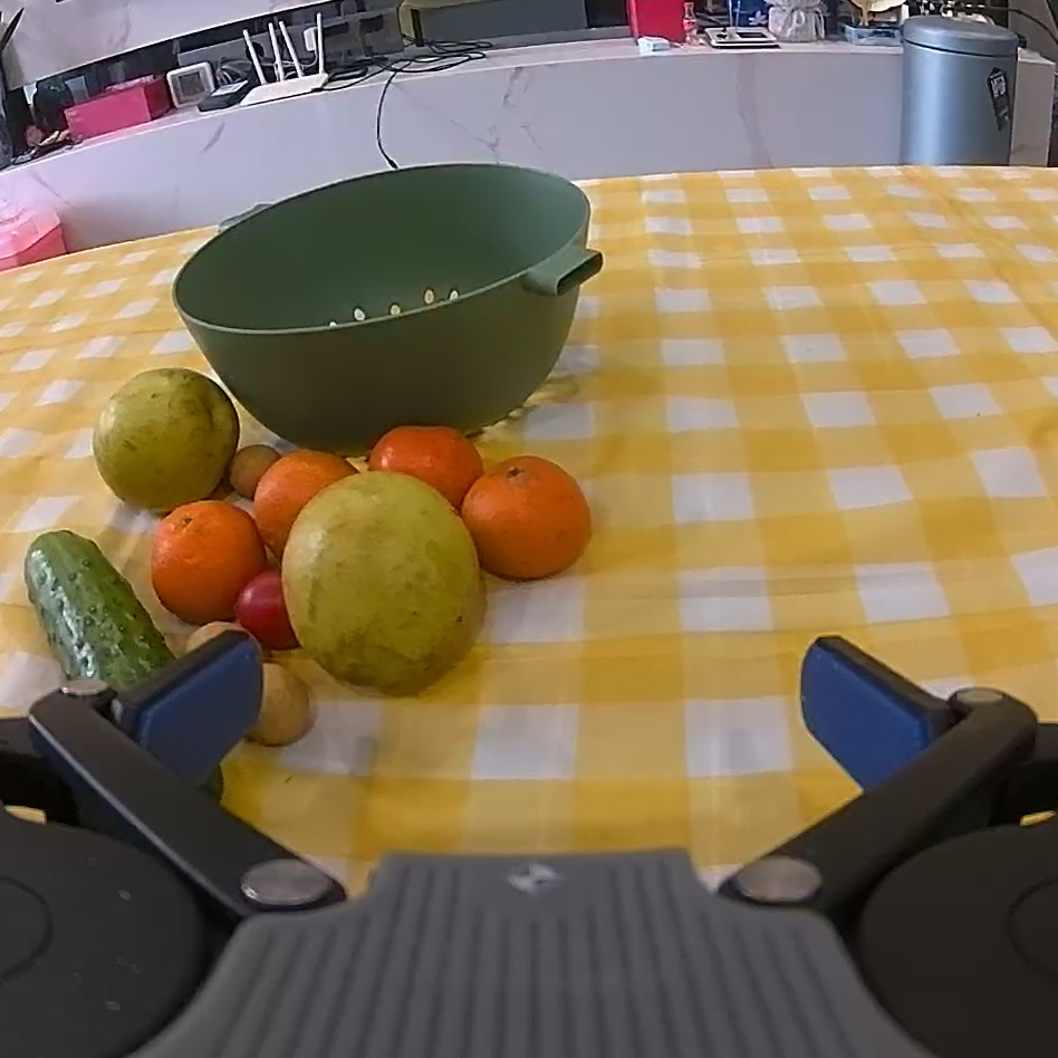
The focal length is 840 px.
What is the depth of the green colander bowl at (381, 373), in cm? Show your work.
True size ≈ 16.1 cm
Opposite edges: (193, 338), (597, 274)
Size in the image = √((597 - 193)² + (338 - 274)²) = 409 px
Depth = focal length · true size / size in the image = 840 · 16.1 / 409 = 33.1 cm
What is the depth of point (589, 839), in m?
0.208
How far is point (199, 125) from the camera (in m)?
1.698
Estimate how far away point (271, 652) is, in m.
0.271
